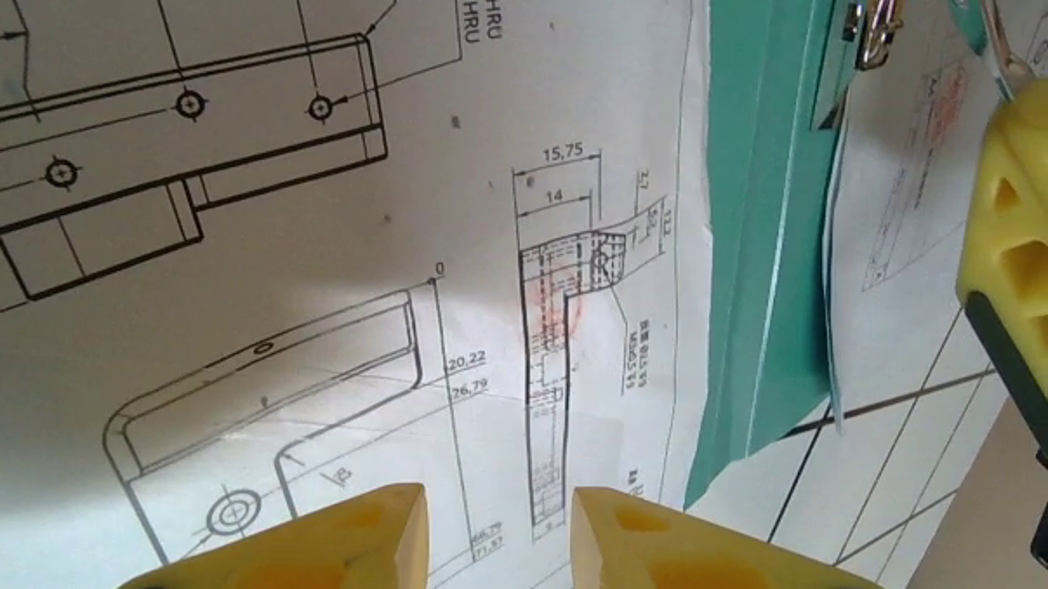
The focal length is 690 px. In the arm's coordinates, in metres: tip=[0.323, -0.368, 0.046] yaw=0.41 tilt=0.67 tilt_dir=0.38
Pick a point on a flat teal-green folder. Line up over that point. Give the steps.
Flat teal-green folder: at (770, 160)
Spot straight below the gripper: (375, 397)
Offset right in the image ~ 0.106 m
Offset up in the image ~ 0.020 m
Image right, in the arm's axes = (cos(yaw), sin(yaw)) = (cos(0.41), sin(0.41)) = (0.917, 0.399)
Image up, in the arm's axes = (-sin(yaw), cos(yaw)) = (-0.399, 0.917)
Move = offset right * image right + offset up * image up = 0.106 * (0.917, 0.399) + 0.020 * (-0.399, 0.917) = (0.089, 0.061) m
Goal = tip + move = (0.323, -0.368) + (0.089, 0.061) = (0.412, -0.307) m
Distance to move = sqrt(0.089**2 + 0.061**2) = 0.108 m
Lined up already (within 0.02 m)? 0.108 >= 0.02, so no
